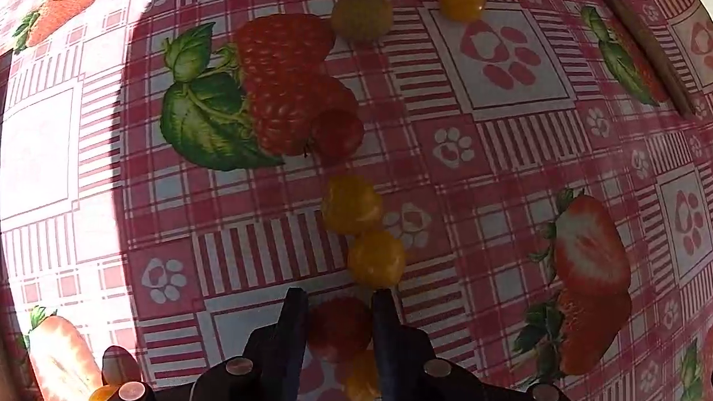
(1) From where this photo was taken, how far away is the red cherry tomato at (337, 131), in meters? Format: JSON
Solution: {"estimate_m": 0.128}
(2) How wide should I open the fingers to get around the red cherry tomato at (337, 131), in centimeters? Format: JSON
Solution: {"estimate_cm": 2.0}
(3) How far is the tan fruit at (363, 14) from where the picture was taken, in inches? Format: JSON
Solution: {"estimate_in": 5.3}
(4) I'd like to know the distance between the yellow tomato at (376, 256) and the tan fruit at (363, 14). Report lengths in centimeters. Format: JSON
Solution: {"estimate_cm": 9.9}
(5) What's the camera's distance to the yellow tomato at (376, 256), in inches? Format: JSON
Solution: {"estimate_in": 4.7}
